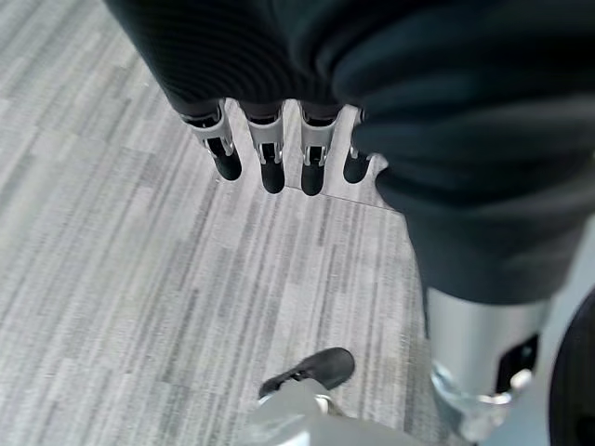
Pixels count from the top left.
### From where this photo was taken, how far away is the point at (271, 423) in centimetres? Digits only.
24.8

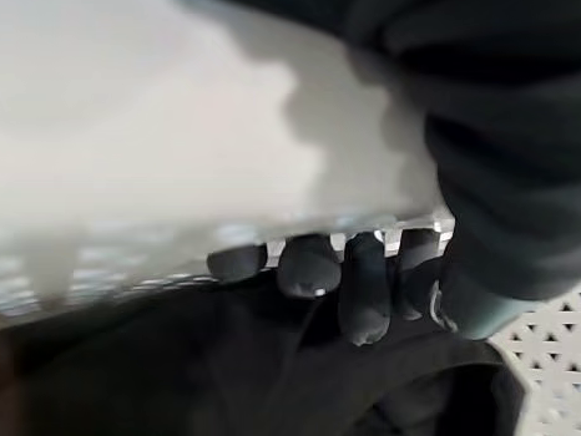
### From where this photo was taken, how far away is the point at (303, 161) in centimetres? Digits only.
7.2

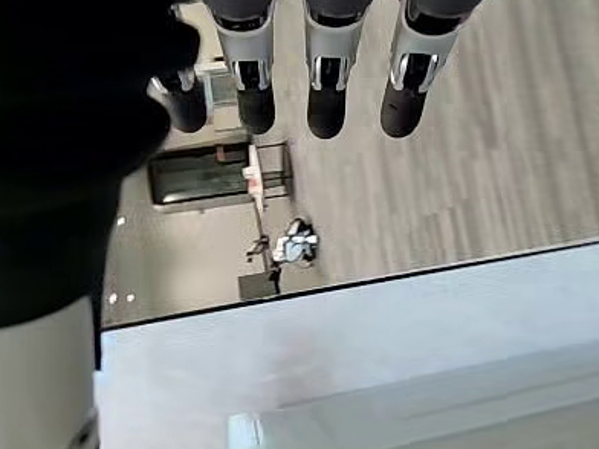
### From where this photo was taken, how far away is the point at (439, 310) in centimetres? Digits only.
55.6

